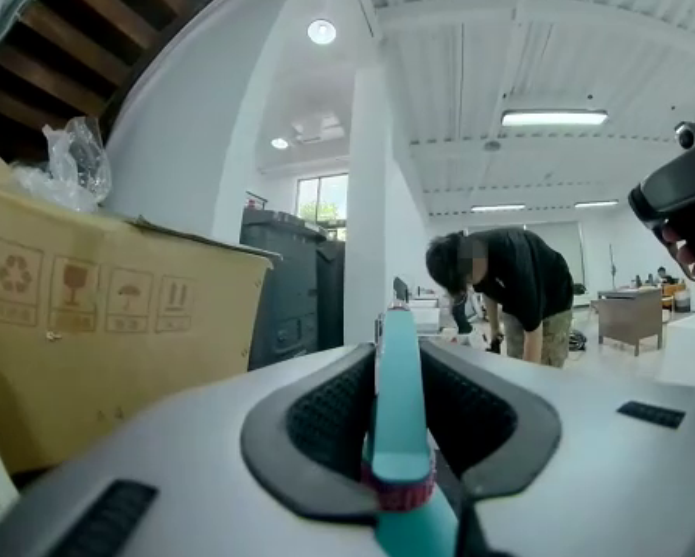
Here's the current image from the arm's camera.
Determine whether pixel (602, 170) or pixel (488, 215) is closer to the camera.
Pixel (602, 170), by the look of it.
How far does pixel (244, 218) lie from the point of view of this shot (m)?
That's 0.85 m.
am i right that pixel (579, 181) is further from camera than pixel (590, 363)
Yes.
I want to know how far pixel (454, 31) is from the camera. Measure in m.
Its depth is about 1.05 m.
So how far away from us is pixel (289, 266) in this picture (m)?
I'd estimate 1.02 m.
